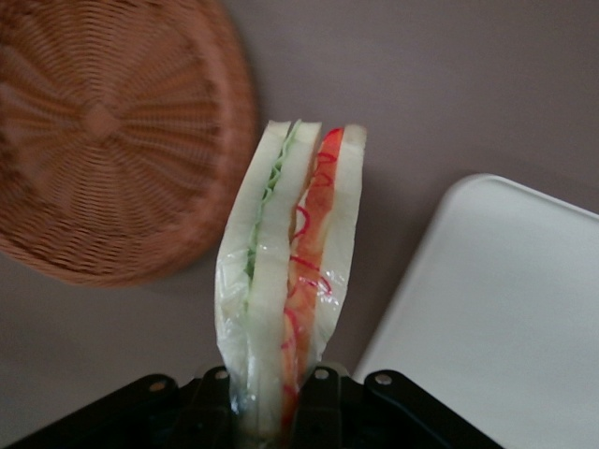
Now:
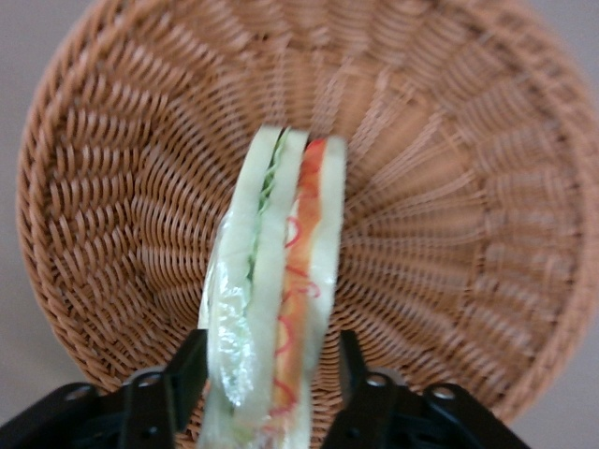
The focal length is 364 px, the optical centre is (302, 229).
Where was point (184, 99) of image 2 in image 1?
out of view
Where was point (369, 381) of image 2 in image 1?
on the gripper
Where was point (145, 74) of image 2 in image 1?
out of view
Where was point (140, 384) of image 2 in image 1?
on the gripper
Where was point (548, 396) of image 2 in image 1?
hidden
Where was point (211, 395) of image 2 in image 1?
moved
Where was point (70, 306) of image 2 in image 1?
out of view
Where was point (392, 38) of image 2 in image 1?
out of view
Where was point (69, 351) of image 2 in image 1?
out of view
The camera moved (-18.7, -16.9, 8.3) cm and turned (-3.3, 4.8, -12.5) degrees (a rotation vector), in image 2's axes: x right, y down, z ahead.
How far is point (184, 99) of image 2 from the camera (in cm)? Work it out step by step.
In image 1: out of view, so can't triangulate
Estimated depth ≈ 20.6 cm
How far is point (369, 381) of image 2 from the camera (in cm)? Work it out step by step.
In image 1: it moves with the camera, so can't triangulate
Estimated depth ≈ 11.3 cm
